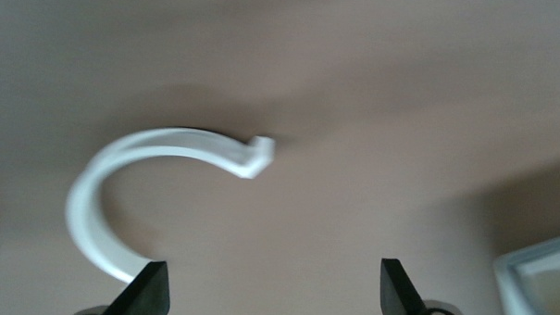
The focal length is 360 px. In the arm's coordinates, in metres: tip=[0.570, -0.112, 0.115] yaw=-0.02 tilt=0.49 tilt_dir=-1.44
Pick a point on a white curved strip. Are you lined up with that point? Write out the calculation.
White curved strip: pixel (243, 159)
Spot straight below the gripper: (271, 126)
Error right in the picture ~ -0.022 m
Error up in the picture ~ -0.017 m
Picture right, in the arm's axes = (cos(yaw), sin(yaw)) = (cos(-0.02), sin(-0.02)) = (1.000, -0.020)
Picture up, in the arm's axes = (-sin(yaw), cos(yaw)) = (0.020, 1.000)
Move = error right * picture right + error up * picture up = -0.022 * (1.000, -0.020) + (-0.017) * (0.020, 1.000) = (-0.022, -0.017) m
New position = tip + move = (0.570, -0.112) + (-0.022, -0.017) = (0.548, -0.129) m
Length of the move = sqrt((-0.022)**2 + (-0.017)**2) = 0.028 m
Lined up (within 0.02 m)? 0.028 >= 0.02, so no
